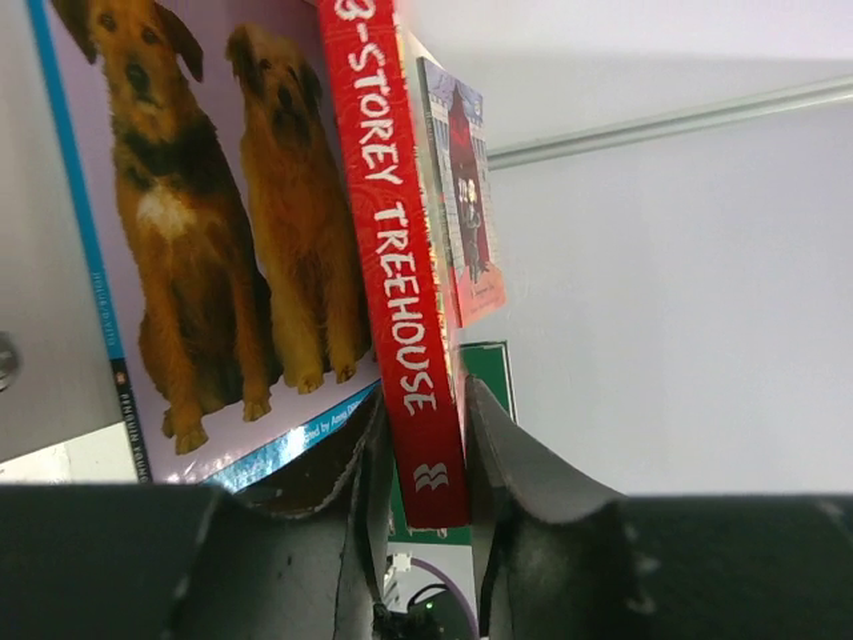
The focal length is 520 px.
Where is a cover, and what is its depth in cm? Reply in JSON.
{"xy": [451, 103], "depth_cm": 40.6}
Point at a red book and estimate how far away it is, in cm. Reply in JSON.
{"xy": [380, 120], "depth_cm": 10.7}
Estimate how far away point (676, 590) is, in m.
0.030
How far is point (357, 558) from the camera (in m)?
0.086
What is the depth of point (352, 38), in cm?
10.4
